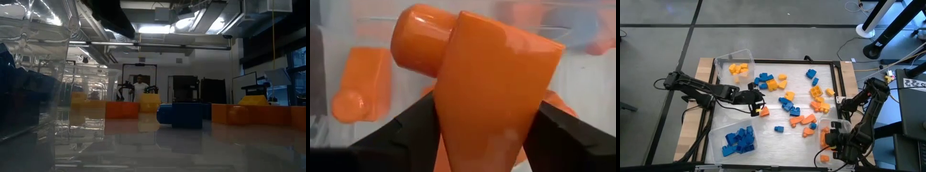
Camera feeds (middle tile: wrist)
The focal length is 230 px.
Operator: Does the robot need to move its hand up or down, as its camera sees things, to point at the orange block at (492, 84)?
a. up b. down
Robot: a
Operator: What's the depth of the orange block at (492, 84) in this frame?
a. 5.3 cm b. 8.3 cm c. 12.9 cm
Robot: b
